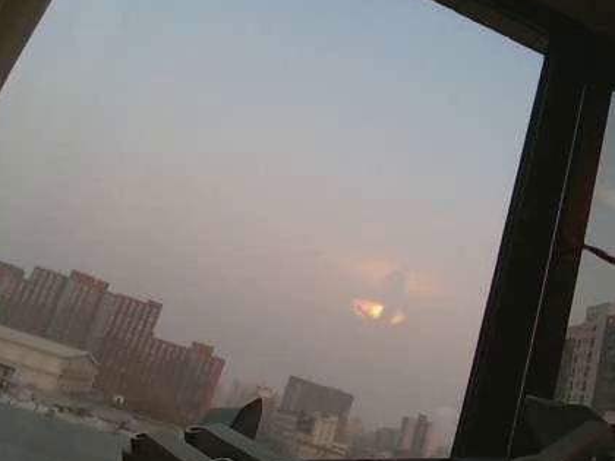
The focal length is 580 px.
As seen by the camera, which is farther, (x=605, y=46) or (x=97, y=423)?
(x=605, y=46)

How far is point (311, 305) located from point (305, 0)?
50.2 centimetres

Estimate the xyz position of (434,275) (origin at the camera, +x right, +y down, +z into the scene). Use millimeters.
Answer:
(203, 73, 912)

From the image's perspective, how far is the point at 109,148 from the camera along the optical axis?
883mm

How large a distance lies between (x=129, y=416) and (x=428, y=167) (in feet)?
1.933

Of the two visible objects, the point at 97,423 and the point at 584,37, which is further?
the point at 584,37

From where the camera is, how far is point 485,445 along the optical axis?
2.797 ft

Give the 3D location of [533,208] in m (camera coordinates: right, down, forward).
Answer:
(0.381, -0.037, 0.952)

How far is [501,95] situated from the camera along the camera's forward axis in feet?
3.297

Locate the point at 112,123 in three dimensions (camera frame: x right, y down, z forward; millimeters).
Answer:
(-283, -154, 893)

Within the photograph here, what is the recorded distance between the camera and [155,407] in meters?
0.808

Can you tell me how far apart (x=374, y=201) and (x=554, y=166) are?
0.330 metres

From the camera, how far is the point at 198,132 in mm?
907

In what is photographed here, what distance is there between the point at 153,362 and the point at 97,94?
40.1cm

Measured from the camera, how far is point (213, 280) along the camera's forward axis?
0.859m

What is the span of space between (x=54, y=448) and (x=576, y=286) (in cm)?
82.9

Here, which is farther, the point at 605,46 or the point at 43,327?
the point at 605,46

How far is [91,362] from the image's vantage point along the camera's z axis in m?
0.811

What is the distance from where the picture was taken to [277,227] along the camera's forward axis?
0.890m

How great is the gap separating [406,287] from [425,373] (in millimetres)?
138

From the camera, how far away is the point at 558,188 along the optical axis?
96.8 centimetres
